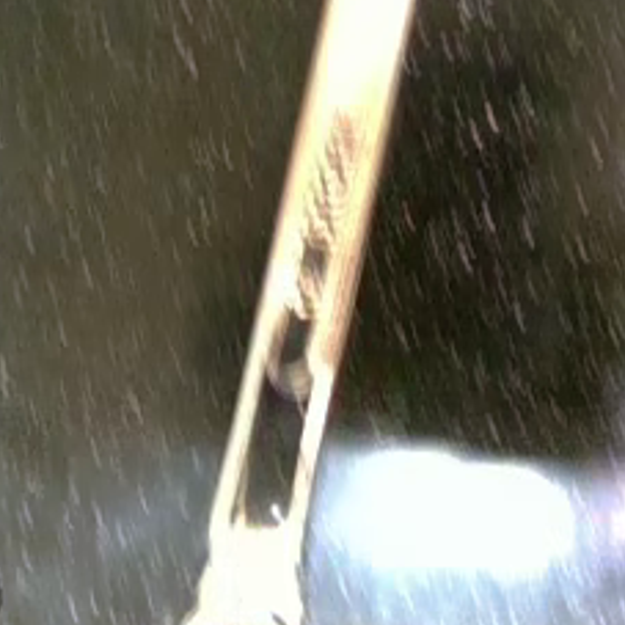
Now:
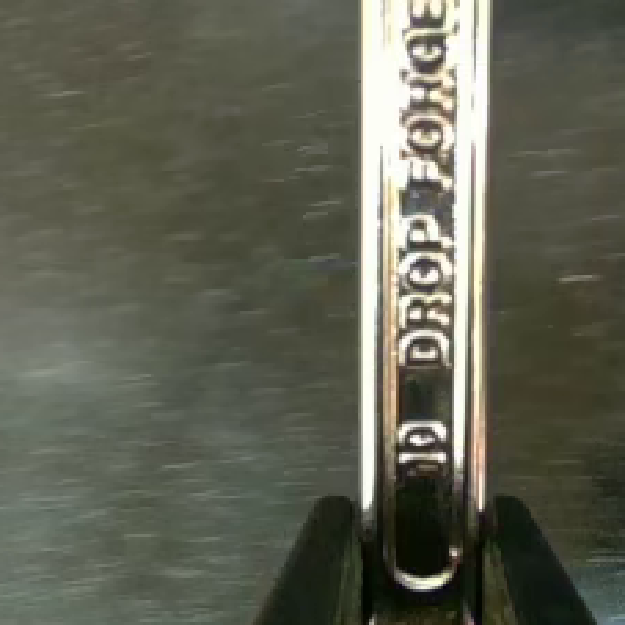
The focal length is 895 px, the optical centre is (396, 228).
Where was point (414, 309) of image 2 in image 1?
moved
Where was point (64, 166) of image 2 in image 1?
out of view
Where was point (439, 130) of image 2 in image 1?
moved
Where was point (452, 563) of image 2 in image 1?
on the gripper
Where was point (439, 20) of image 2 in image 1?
moved
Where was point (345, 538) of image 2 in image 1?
on the gripper
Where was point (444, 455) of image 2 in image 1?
moved
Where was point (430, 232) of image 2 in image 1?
moved
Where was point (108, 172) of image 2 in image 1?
out of view
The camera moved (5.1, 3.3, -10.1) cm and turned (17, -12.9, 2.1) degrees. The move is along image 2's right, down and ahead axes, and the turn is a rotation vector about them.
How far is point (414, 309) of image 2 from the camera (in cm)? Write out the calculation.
Same point in image 1: it moved, so can't triangulate
Estimated depth ≈ 8.8 cm
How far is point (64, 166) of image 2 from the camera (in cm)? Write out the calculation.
Same point in image 1: out of view, so can't triangulate
Estimated depth ≈ 26.8 cm
